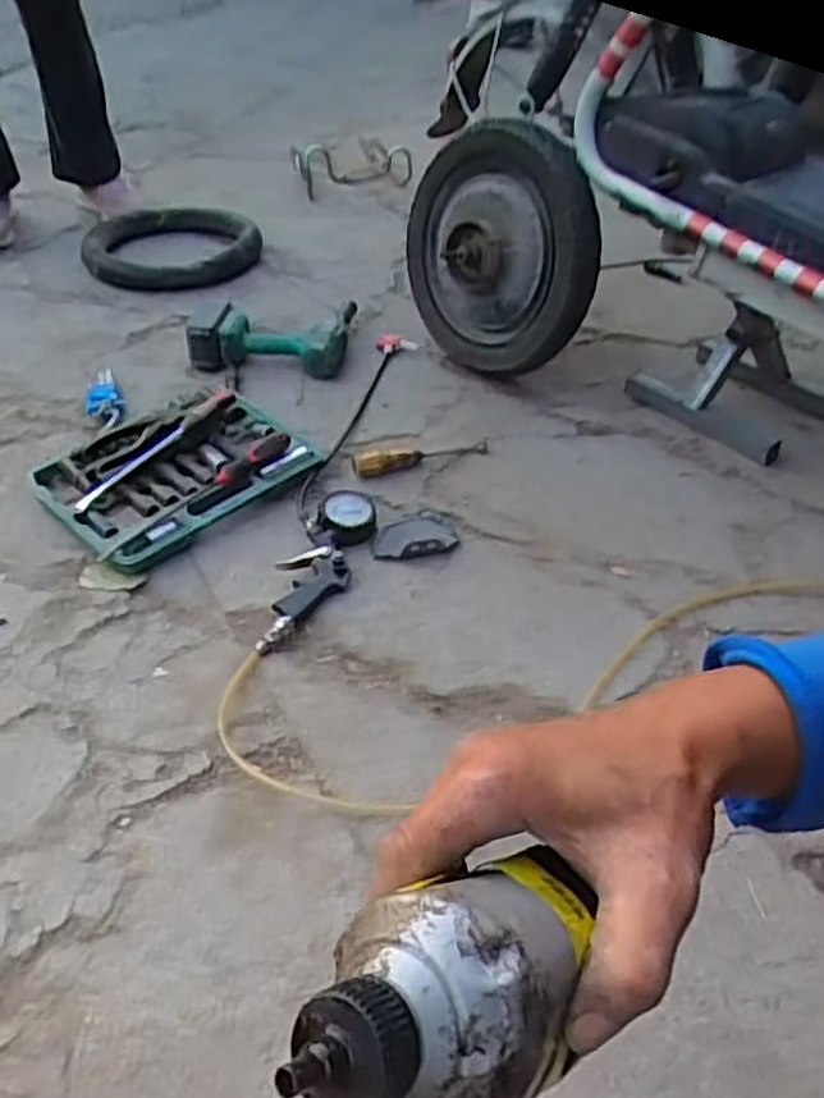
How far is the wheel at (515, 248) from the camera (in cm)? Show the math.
Endpoints: (503, 118), (503, 378)
True size ≈ 39.8 cm
Size in the image = 378 - 118 = 260 px
Focal length ≈ 880 px
Distance = focal length * true size / size in the image = 880 * 39.8 / 260 = 134.7 cm
